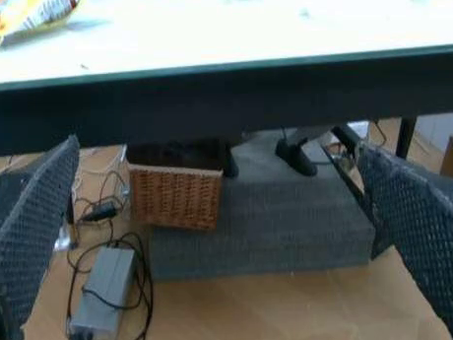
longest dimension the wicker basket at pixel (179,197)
Around 0.291 m.
